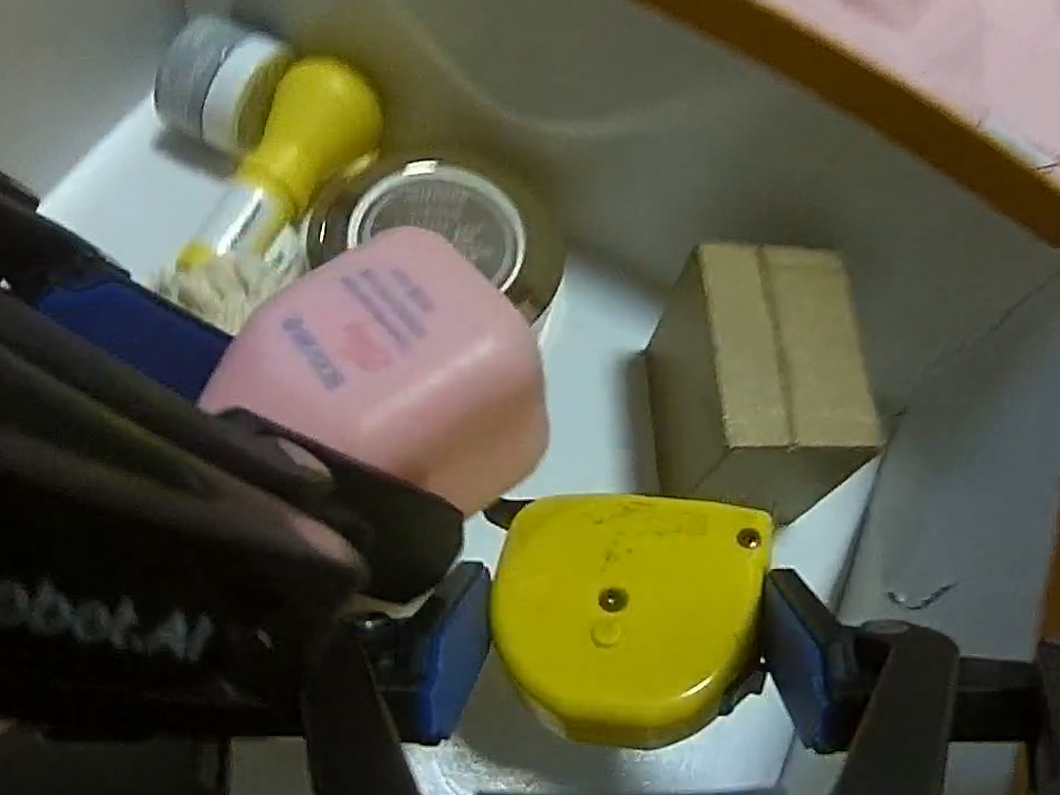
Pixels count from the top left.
width of the yellow tape measure located at [627, 625]?
[A] 42 millimetres
[B] 64 millimetres
[A] 42 millimetres
How far into the scene is the yellow tape measure located at [627, 625], counting from the camera?
[A] 1204 millimetres
[B] 127 millimetres
[C] 268 millimetres
[D] 568 millimetres
[B] 127 millimetres
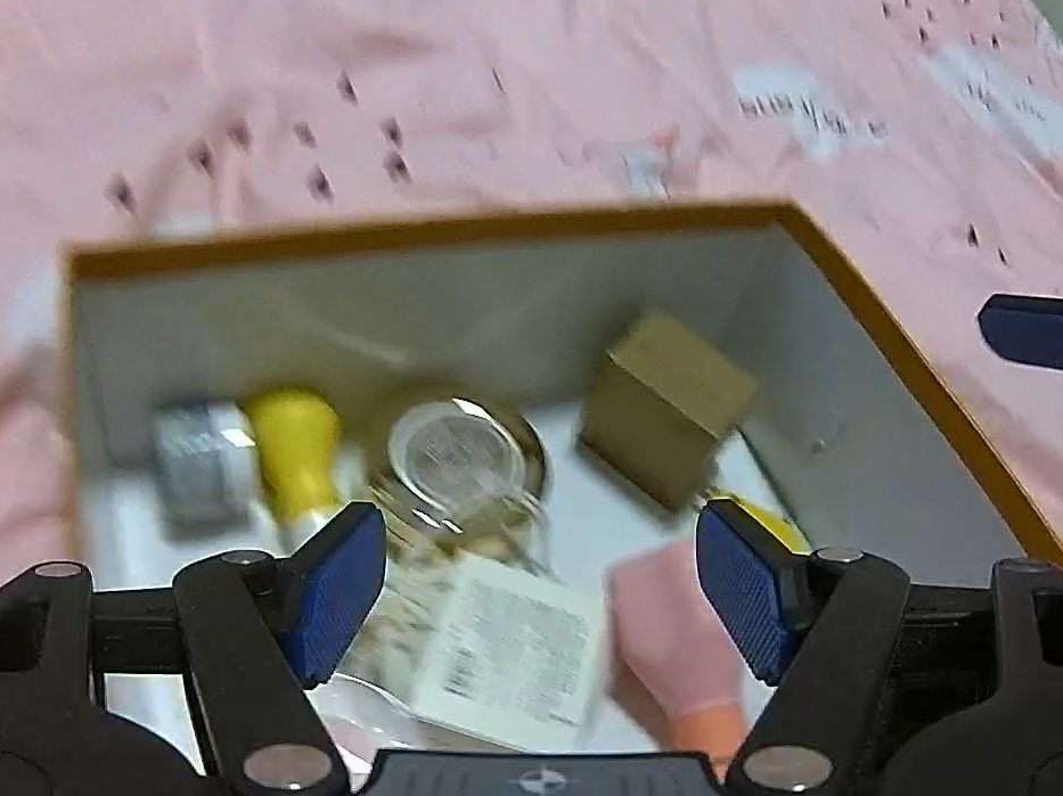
width of the brown carton located at [669, 412]?
[A] 40 millimetres
[B] 59 millimetres
[B] 59 millimetres
How far into the scene is the pink bedspread located at [308, 11], counting from the camera?
[A] 735 millimetres
[B] 321 millimetres
[C] 486 millimetres
[D] 1111 millimetres
[C] 486 millimetres
